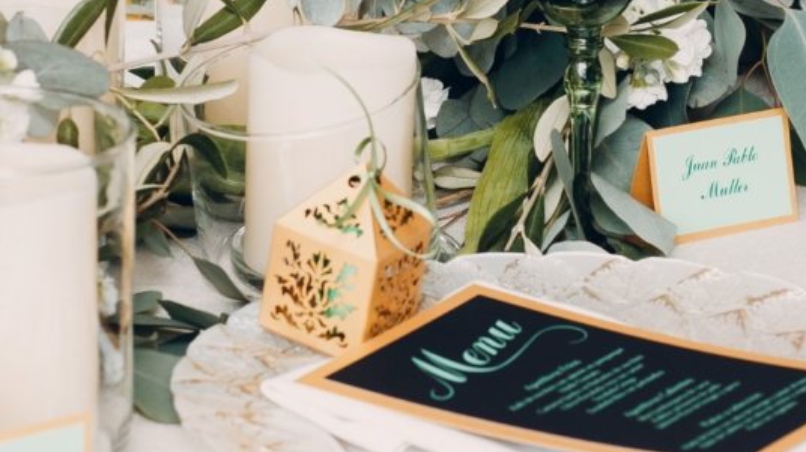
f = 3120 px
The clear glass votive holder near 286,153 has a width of 0.1 m.
